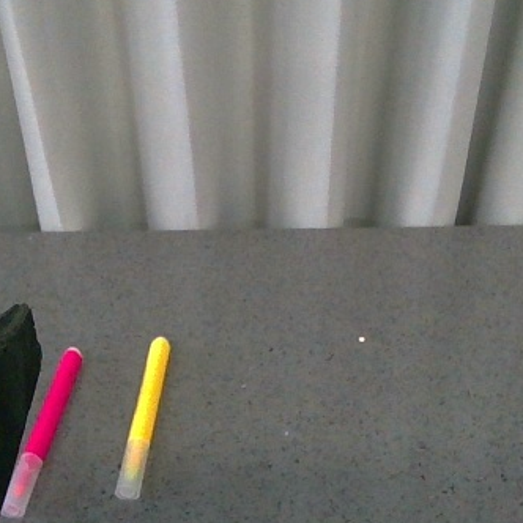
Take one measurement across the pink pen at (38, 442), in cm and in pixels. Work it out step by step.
Physical span ≈ 13.0 cm
Endpoints: (9, 516), (76, 348)
Span in the image = sqrt((76 - 9)^2 + (516 - 348)^2) = 181 px
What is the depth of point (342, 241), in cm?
63.7
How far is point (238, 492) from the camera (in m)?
0.389
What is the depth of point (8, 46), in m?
0.552
